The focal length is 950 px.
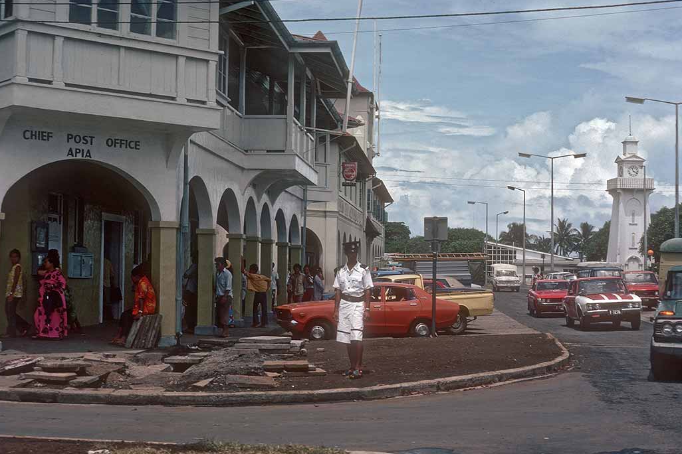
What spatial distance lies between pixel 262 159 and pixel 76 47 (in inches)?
351

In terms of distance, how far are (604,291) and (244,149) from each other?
12115mm

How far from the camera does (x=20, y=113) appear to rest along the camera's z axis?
1598 cm

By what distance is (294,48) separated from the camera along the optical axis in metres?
24.2

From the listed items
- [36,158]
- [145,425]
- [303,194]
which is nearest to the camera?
[145,425]

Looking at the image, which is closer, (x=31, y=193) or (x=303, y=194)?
(x=31, y=193)

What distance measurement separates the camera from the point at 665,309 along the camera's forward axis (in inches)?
555

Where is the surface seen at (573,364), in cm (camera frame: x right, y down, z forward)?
(407, 240, 1667)

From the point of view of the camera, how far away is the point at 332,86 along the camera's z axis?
2960 centimetres

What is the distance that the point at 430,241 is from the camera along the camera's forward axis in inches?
875

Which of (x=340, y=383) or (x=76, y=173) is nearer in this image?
(x=340, y=383)

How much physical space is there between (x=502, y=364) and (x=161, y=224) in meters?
7.11

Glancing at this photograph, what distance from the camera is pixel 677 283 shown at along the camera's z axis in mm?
15370

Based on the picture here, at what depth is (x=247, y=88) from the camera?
26877mm

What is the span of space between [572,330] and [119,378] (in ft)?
59.7

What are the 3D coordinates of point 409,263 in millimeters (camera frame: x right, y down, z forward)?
(4629, 2506, 64688)

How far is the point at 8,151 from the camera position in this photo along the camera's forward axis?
16.1 m

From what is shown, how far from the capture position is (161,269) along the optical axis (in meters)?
18.2

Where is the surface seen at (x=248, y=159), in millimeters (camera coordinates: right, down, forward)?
(-2426, -1765, 24906)

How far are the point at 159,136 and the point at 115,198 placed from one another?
19.5ft

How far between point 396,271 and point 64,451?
103ft

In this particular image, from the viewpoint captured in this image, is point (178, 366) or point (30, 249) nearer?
point (178, 366)

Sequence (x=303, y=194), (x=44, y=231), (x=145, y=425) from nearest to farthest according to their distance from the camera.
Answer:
1. (x=145, y=425)
2. (x=44, y=231)
3. (x=303, y=194)
